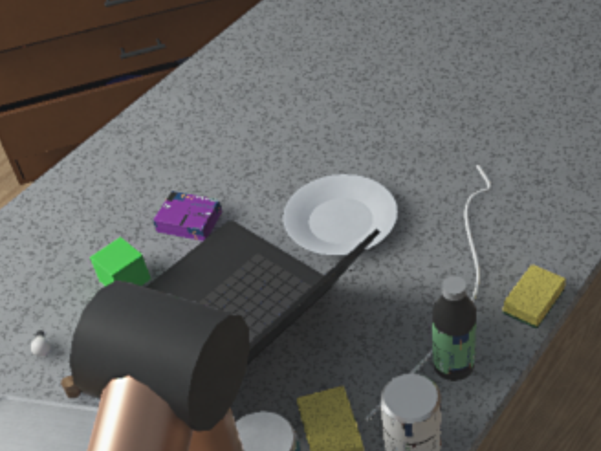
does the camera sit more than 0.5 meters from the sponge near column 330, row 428 yep
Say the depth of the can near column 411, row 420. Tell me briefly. About 1.18 meters.
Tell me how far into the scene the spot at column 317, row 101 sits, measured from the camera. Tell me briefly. The spot at column 317, row 101 sits about 1.80 meters away.
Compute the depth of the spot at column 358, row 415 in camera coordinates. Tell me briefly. Somewhere near 1.32 meters.
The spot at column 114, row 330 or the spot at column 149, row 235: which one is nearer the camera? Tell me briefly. The spot at column 114, row 330 is closest.
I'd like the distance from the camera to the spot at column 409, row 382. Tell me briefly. Maybe 1.21 meters.
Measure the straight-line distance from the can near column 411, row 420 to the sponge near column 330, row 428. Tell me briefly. They're about 0.14 meters apart.
